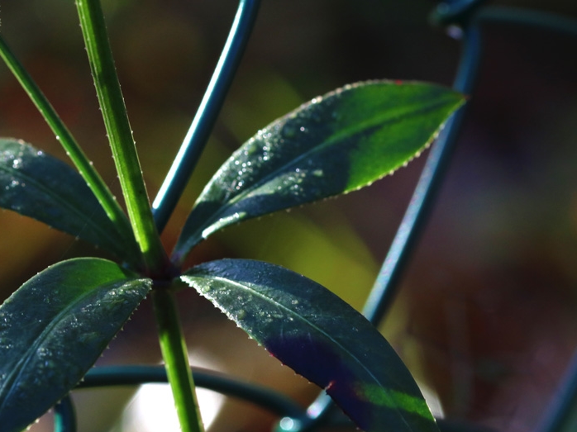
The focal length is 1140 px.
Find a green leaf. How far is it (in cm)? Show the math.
Location: (320, 153)
Opposite edges: (176, 244), (451, 91)
Apparent span = √((451 - 176)² + (244 - 91)²) = 315 px
Real span ≈ 3.8 cm
Depth = focal length · real span / apparent span = 1140 · 3.8 / 315 = 13.8 cm
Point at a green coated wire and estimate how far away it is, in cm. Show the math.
Location: (417, 199)
Opposite edges: (325, 414), (477, 27)
Apparent span = √((477 - 325)² + (414 - 27)²) = 416 px
Real span ≈ 6.5 cm
Depth = focal length · real span / apparent span = 1140 · 6.5 / 416 = 17.8 cm
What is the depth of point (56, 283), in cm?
11.9
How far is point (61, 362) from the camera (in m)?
0.111
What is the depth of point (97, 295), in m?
0.119
